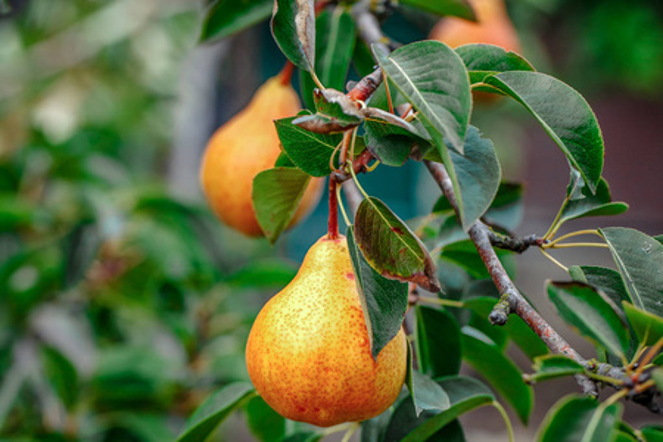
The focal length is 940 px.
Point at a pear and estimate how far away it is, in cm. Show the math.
Position in the image: (323, 346)
Opposite edges: (308, 251), (338, 423)
Apparent size = sqrt((338 - 308)^2 + (423 - 251)^2) = 175 px
Actual size: about 8.7 cm
Distance = focal length * actual size / apparent size = 940 * 8.7 / 175 = 46.7 cm
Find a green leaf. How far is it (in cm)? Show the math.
Position in the image: (377, 299)
Opposite edges: (351, 227), (391, 339)
Apparent size = sqrt((391 - 351)^2 + (339 - 227)^2) = 119 px
Actual size: about 5.8 cm
Distance = focal length * actual size / apparent size = 940 * 5.8 / 119 = 45.8 cm
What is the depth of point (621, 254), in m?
0.483
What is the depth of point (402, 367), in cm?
48.3
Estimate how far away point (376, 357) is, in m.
0.459
